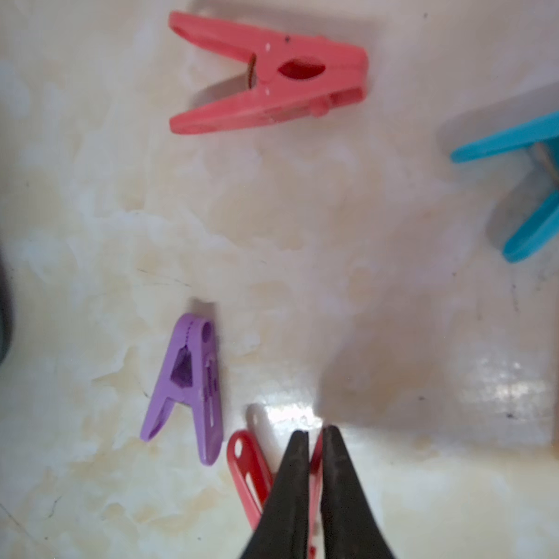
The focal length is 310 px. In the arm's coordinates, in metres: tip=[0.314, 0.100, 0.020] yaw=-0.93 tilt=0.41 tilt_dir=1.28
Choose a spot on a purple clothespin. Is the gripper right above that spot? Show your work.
Purple clothespin: pixel (188, 375)
Going straight down, the gripper lands at: (328, 424)
Offset right in the image ≈ -0.050 m
Offset up in the image ≈ 0.013 m
Image right, in the arm's axes = (cos(yaw), sin(yaw)) = (cos(-0.93), sin(-0.93)) = (0.598, -0.802)
Image up, in the arm's axes = (-sin(yaw), cos(yaw)) = (0.802, 0.598)
Move = offset right × image right + offset up × image up = -0.050 × (0.598, -0.802) + 0.013 × (0.802, 0.598) = (-0.019, 0.048) m
Goal = tip + move = (0.314, 0.100) + (-0.019, 0.048) = (0.295, 0.148) m
Length of the move = √((-0.019)² + 0.048²) = 0.052 m
Lined up (within 0.02 m)? 0.052 ≥ 0.02, so no
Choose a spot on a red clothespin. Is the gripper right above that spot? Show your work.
Red clothespin: pixel (306, 72)
Going straight down, the gripper lands at: (328, 424)
Offset right in the image ≈ -0.005 m
Offset up in the image ≈ 0.100 m
Image right, in the arm's axes = (cos(yaw), sin(yaw)) = (cos(-0.93), sin(-0.93)) = (0.598, -0.802)
Image up, in the arm's axes = (-sin(yaw), cos(yaw)) = (0.802, 0.598)
Move = offset right × image right + offset up × image up = -0.005 × (0.598, -0.802) + 0.100 × (0.802, 0.598) = (0.077, 0.064) m
Goal = tip + move = (0.314, 0.100) + (0.077, 0.064) = (0.391, 0.164) m
Length of the move = √(0.077² + 0.064²) = 0.100 m
Lined up (within 0.02 m)? 0.100 ≥ 0.02, so no
